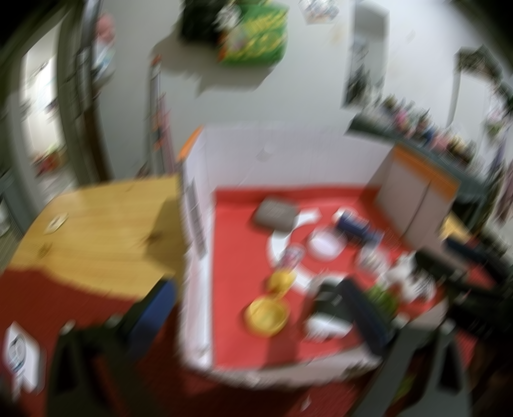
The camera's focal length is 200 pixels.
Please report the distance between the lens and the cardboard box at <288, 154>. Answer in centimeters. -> 22.3 cm
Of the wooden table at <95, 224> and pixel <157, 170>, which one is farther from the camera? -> pixel <157, 170>
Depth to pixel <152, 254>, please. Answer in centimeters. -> 19.1 cm
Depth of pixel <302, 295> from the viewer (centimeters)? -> 15.8 cm
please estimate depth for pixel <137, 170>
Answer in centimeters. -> 107.9 cm
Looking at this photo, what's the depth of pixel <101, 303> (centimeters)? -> 13.3 cm
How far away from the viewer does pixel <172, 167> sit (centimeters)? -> 108.6 cm
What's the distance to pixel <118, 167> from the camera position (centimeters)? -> 103.9 cm
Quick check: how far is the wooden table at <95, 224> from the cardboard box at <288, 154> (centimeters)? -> 29.0 cm
